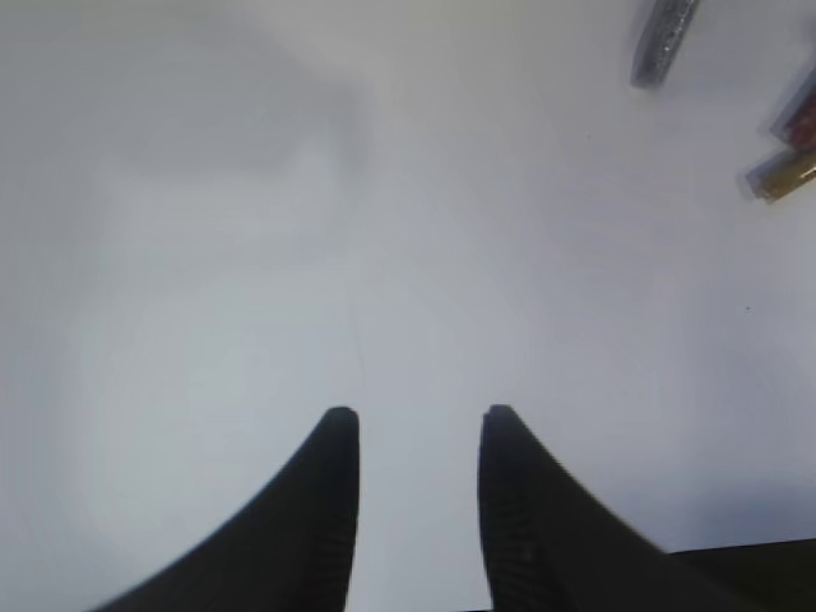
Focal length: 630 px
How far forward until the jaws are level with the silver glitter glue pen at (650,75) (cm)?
22.9 cm along the approach axis.

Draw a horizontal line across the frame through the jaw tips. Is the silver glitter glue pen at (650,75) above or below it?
The silver glitter glue pen at (650,75) appears above the jaw tips in the frame.

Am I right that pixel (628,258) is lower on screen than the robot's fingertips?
No.

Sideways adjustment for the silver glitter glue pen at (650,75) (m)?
0.115 m right, roughly.

